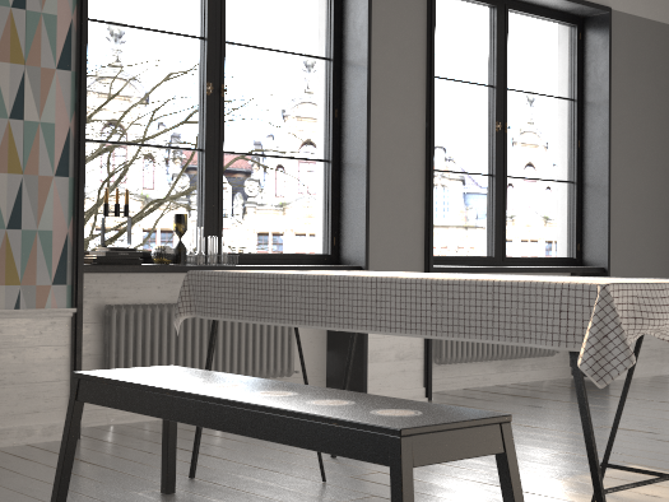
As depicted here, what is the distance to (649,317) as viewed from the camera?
291cm

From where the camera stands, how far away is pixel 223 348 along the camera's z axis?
236 inches

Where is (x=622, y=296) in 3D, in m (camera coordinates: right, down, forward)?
(0.74, 0.12, 2.88)

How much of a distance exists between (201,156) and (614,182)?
3377mm

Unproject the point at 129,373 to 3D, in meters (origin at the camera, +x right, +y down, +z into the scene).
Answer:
(-0.66, 0.40, 3.66)

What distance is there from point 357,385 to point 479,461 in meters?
1.75

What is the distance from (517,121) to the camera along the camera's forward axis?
181 feet

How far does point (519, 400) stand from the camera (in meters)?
6.72

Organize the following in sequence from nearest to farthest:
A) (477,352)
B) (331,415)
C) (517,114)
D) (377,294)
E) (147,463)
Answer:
(331,415) → (377,294) → (147,463) → (477,352) → (517,114)

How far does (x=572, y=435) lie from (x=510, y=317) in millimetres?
2565

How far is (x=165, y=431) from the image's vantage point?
3.95 metres

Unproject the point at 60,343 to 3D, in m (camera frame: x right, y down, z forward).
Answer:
(-1.24, 0.42, 5.14)

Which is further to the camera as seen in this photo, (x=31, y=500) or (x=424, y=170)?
(x=424, y=170)

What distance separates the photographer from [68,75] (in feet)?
16.9

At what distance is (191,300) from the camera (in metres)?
4.22

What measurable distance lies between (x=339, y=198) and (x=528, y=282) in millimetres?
3546

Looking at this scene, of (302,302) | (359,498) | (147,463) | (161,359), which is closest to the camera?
(302,302)

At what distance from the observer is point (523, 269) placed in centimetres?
729

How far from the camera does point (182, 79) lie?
42261 mm

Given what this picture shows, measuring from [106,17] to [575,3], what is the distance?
34610mm

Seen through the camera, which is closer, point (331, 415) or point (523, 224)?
point (331, 415)

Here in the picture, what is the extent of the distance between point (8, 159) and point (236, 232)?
128 ft

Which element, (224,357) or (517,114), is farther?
(517,114)
